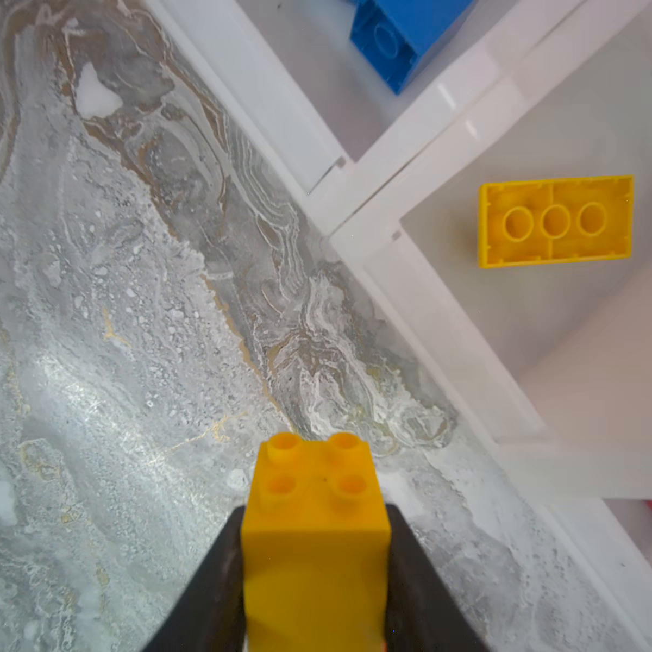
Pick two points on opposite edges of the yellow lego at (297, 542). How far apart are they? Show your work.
Physical size ≈ 3.1 cm
Opposite edges: (241, 542), (389, 542)
Size in the image = 389 − 241 = 148 px
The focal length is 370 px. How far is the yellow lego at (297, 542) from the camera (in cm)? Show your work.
Depth = focal length × physical size ÷ size in the image = 370 × 3.1 ÷ 148 = 7.8 cm
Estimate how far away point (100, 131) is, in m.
0.16
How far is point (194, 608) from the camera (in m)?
0.06
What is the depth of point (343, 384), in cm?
18.1
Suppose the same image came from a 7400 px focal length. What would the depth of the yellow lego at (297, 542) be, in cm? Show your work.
Depth = focal length × physical size ÷ size in the image = 7400 × 3.1 ÷ 148 = 155.0 cm
